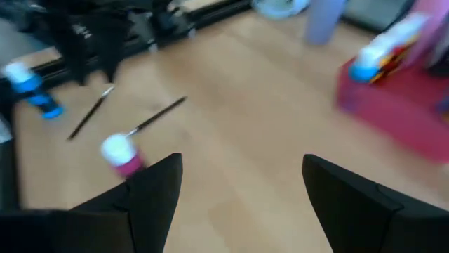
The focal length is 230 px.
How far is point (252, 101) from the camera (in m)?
0.404
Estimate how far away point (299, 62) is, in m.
0.470
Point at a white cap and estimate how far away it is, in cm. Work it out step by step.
Pixel: (119, 150)
Endpoints: (104, 158), (131, 140)
Size in the image = sqrt((131 - 104)^2 + (158 - 140)^2) = 32 px
True size: about 3.2 cm
Depth = focal length * true size / size in the image = 230 * 3.2 / 32 = 23.0 cm
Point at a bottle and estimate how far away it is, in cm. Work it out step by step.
Pixel: (25, 81)
Endpoints: (26, 97), (41, 81)
Size in the image = sqrt((41 - 26)^2 + (97 - 81)^2) = 22 px
True size: about 3.5 cm
Depth = focal length * true size / size in the image = 230 * 3.5 / 22 = 36.6 cm
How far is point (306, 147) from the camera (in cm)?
33.3
